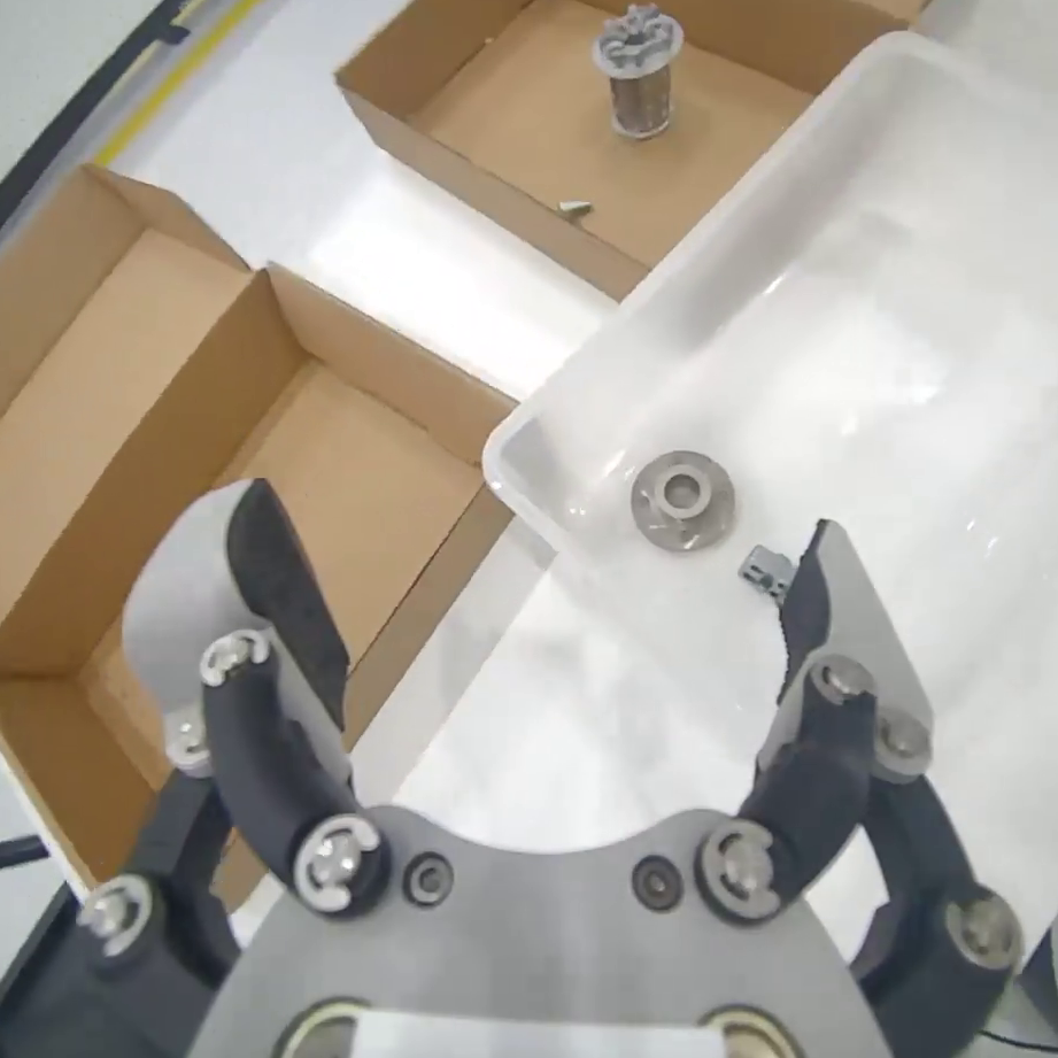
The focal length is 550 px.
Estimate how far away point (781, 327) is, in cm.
31.9
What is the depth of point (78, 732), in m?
0.322
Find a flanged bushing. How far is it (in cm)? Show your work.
Location: (685, 497)
Edge pixels: (631, 502), (734, 502)
Apparent span = 734 - 631 = 103 px
Real span ≈ 5.5 cm
Depth = focal length * real span / apparent span = 550 * 5.5 / 103 = 29.4 cm
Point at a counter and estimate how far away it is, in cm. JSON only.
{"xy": [437, 292], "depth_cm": 37.7}
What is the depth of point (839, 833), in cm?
6.6
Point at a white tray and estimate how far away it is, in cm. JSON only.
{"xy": [941, 292], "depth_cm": 30.2}
